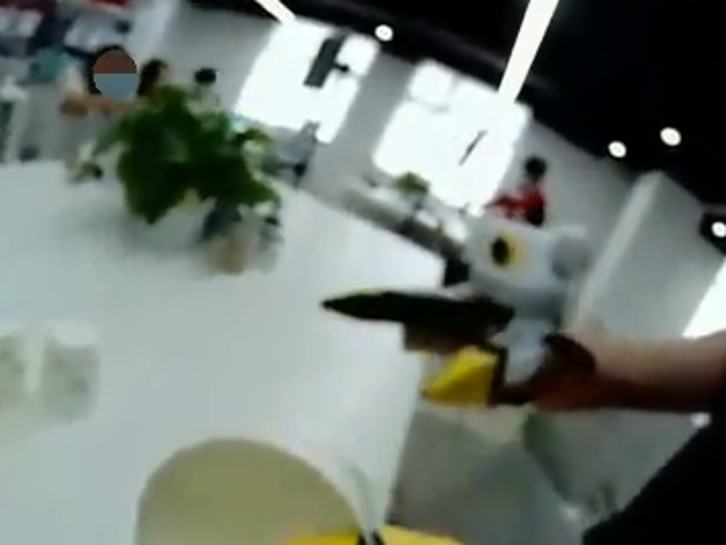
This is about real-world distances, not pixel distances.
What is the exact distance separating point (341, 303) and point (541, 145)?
210.85 inches

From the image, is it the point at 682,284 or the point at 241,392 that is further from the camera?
the point at 682,284

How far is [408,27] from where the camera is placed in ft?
15.229

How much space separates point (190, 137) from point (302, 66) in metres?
5.201

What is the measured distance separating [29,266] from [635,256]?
546.7 cm

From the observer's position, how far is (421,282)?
1.432 m

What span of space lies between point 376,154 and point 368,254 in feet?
13.294

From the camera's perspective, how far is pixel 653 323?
4418mm

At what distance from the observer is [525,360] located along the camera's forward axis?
256 millimetres

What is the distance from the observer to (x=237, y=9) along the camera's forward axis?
206.11 inches

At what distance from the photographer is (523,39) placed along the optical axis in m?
3.144

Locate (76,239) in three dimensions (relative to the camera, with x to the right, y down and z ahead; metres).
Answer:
(-0.525, -0.082, 0.678)

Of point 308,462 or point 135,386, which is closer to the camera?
point 308,462

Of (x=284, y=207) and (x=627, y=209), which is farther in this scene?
(x=627, y=209)

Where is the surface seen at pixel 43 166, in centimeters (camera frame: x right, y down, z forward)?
(-89.4, -34.5, 96.9)

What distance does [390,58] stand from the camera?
5125mm

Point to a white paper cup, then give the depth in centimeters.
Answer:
[239, 509], 9.7 centimeters

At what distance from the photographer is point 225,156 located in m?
0.742
